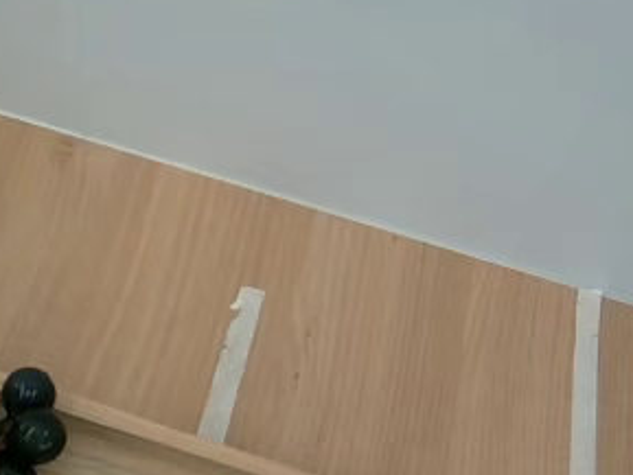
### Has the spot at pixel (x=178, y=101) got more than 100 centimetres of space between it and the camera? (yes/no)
No

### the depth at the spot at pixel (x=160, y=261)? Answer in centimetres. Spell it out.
Forty centimetres

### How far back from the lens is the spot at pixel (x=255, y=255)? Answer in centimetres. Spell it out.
Forty-one centimetres

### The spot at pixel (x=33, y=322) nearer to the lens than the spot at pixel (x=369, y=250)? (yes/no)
Yes

